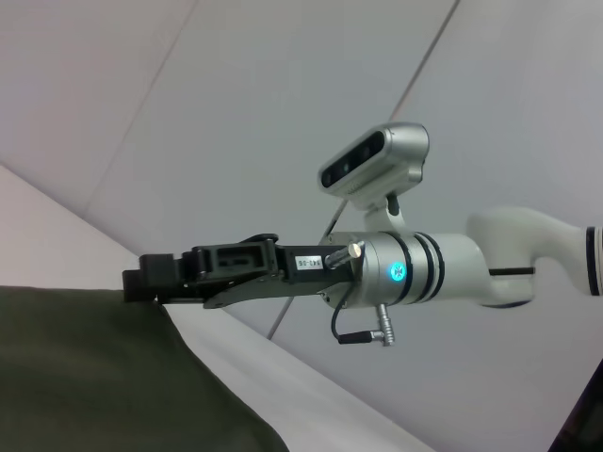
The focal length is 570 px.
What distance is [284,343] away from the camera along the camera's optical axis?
0.864m

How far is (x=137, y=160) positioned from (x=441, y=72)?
505 mm

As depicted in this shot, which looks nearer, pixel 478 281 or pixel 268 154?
pixel 478 281

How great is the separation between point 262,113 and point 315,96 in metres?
0.088

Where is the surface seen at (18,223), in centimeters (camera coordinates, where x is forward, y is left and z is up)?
(74.4, 35.6, 0.8)

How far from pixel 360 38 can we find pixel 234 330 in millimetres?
477

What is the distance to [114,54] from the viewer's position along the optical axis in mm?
990

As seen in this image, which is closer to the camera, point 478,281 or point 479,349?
point 478,281

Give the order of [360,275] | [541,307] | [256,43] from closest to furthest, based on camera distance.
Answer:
[360,275] < [541,307] < [256,43]

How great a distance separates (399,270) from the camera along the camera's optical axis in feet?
1.492

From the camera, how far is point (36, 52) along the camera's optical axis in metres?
1.027

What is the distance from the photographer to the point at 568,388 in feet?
2.537

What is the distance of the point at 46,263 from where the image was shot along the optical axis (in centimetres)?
66.0

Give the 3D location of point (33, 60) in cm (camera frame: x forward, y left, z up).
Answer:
(102.7, 46.4, 30.0)

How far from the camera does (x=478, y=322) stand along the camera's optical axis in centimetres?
80.2

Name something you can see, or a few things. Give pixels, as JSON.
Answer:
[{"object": "shirt", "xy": [95, 378]}]

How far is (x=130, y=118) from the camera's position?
0.973 meters

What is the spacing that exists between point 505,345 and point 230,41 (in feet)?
2.048
